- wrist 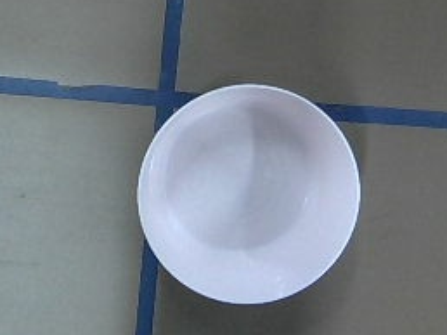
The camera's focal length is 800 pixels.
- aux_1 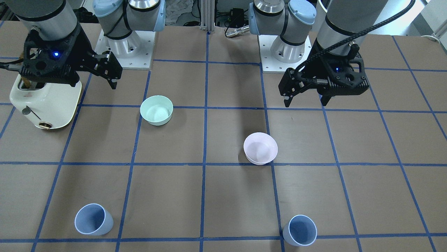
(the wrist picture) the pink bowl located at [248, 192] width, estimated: 12.1 centimetres
